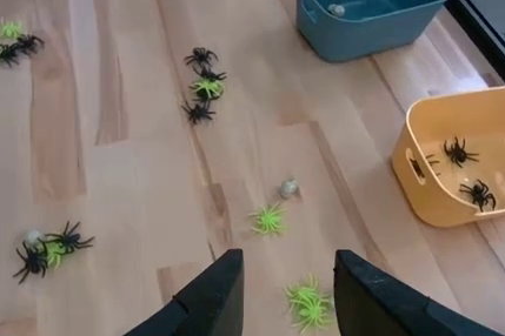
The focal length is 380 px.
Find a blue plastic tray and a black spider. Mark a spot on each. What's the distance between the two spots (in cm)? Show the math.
Blue plastic tray: pixel (384, 22), depth ≈ 37.6 cm
Black spider: pixel (457, 152), depth ≈ 36.1 cm
Offset across the image ≈ 14.5 cm
Depth offset = 37.6 − 36.1 = 1.5 cm
Distance = √(offset across the image² + depth offset²) = √(14.5² + 1.5²) = 14.6 cm
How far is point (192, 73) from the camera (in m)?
0.391
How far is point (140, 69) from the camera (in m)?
0.388
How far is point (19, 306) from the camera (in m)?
0.271
